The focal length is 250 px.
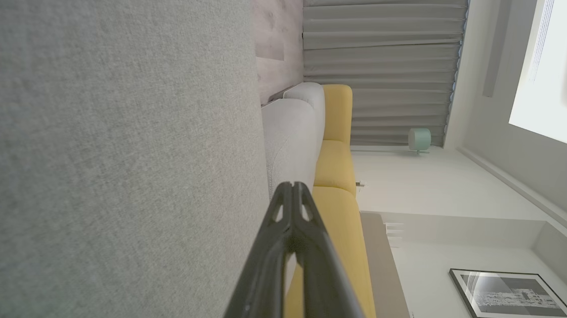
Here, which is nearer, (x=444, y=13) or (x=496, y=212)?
(x=496, y=212)

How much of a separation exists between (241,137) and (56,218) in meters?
0.19

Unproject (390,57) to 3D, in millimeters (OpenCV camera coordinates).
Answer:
(1354, -1289, 3130)

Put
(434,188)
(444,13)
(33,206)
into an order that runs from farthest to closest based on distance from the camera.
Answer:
(444,13)
(434,188)
(33,206)

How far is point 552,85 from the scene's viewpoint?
190.9 centimetres

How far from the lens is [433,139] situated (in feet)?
10.96

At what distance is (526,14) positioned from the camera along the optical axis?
2.21 meters

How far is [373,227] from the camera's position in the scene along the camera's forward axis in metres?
1.74

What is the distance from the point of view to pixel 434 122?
3274 millimetres

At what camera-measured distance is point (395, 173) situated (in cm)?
260.6

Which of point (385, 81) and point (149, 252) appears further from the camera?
point (385, 81)

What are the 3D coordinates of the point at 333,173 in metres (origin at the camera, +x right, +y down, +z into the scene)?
(0.387, 0.114, 1.907)

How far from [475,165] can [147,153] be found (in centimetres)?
347.4

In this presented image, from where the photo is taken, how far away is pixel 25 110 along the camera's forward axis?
0.09 meters

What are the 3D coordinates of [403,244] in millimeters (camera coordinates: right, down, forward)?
(959, 684, 1918)

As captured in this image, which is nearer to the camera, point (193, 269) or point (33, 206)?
point (33, 206)

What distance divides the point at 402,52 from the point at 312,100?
2071mm

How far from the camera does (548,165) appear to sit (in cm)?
194.1

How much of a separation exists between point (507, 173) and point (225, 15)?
3193mm

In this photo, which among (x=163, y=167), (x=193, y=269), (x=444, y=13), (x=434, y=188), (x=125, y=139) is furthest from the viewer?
(x=444, y=13)

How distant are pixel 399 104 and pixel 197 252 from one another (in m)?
3.60

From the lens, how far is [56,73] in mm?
99

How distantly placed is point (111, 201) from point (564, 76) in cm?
291.0
